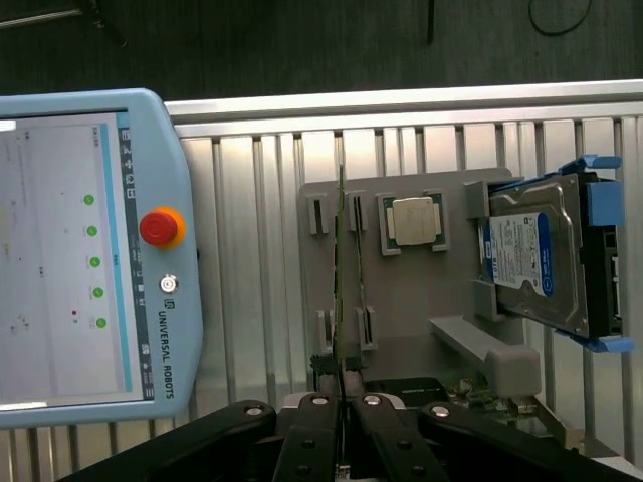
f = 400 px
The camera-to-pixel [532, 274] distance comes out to 288 mm.
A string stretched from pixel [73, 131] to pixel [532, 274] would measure 397 mm.
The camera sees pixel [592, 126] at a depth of 392 mm.
